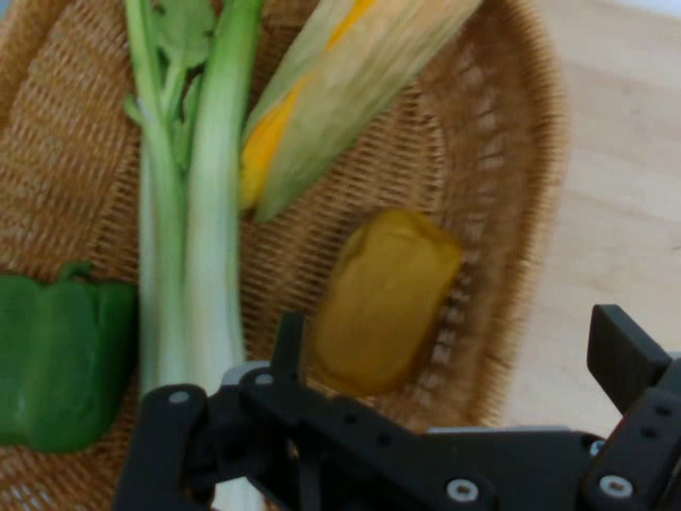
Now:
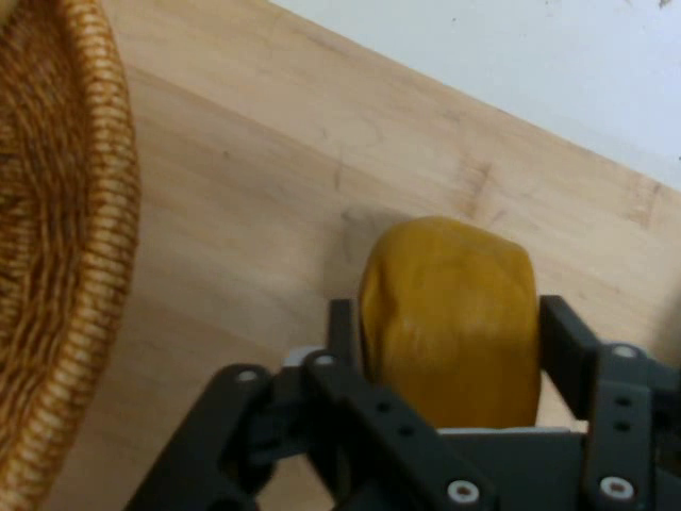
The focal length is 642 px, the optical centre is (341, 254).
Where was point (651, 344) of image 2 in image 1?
out of view
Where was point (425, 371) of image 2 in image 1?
out of view
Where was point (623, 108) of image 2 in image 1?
out of view
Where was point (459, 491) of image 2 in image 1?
on the gripper
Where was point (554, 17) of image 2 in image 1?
out of view
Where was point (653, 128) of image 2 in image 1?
out of view
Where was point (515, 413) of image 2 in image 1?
out of view
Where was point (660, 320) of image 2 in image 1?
out of view
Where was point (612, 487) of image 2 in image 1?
on the gripper
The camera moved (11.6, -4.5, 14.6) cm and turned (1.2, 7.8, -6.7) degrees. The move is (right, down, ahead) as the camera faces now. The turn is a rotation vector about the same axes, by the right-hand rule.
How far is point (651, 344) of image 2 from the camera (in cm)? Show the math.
Match in image 1: out of view, so can't triangulate
Estimated depth ≈ 24.0 cm
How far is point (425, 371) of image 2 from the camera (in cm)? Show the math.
Match in image 1: out of view, so can't triangulate
Estimated depth ≈ 17.2 cm
